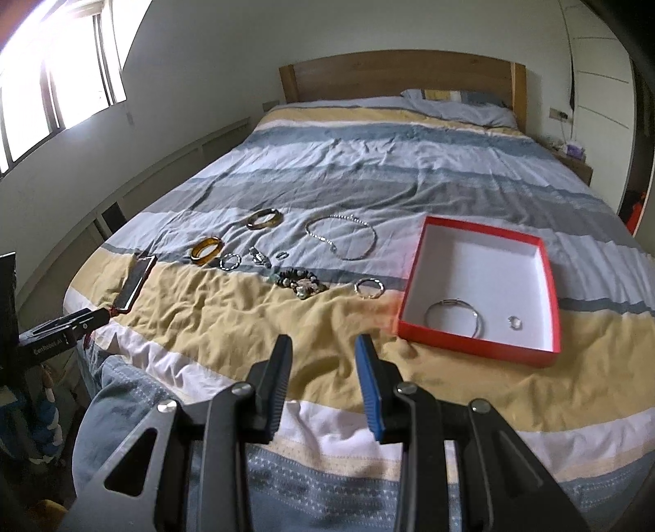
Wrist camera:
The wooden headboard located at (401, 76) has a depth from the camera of 125.9 cm.
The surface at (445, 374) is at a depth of 22.8 cm.
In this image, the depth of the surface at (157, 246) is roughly 53.1 cm.
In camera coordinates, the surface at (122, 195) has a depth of 106.4 cm.
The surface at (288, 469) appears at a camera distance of 18.0 cm.
